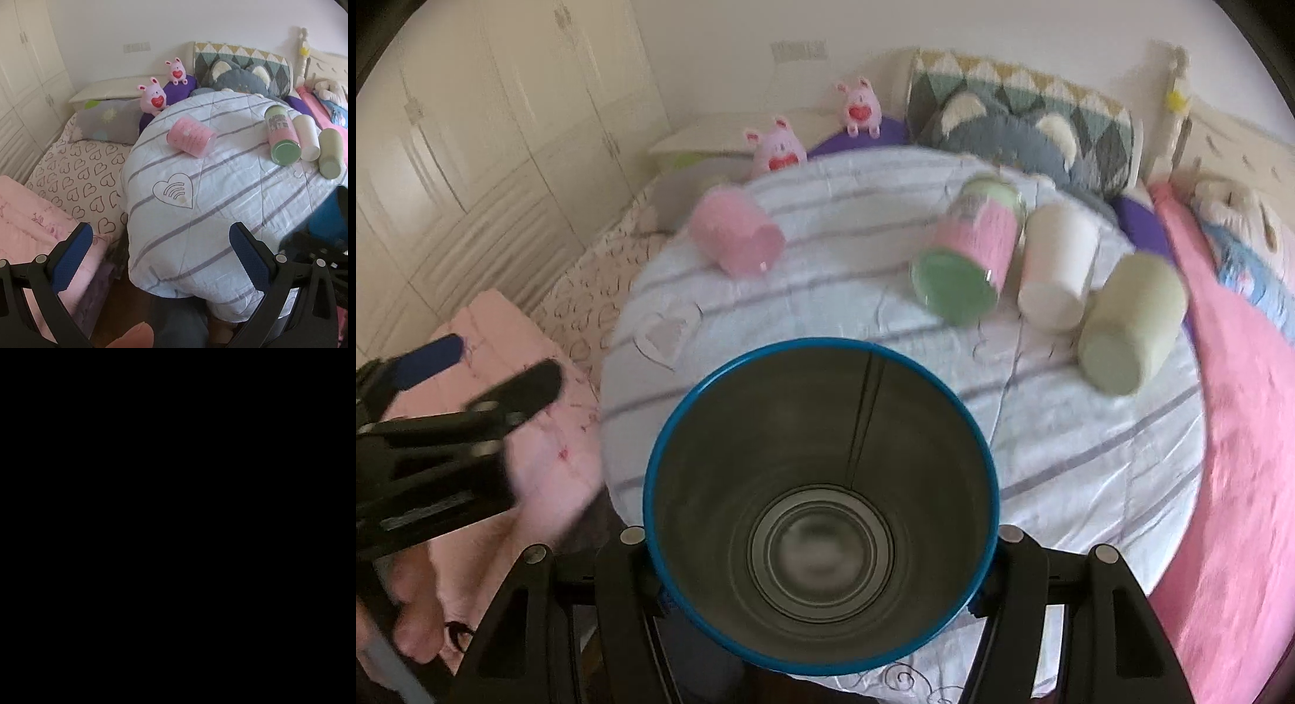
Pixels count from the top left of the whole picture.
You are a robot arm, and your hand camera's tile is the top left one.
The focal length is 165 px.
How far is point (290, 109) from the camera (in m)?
0.366
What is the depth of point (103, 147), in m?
1.003
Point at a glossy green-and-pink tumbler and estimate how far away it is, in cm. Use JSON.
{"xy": [283, 135], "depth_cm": 22.6}
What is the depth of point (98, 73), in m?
1.348
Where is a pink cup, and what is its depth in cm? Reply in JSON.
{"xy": [191, 138], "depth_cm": 26.0}
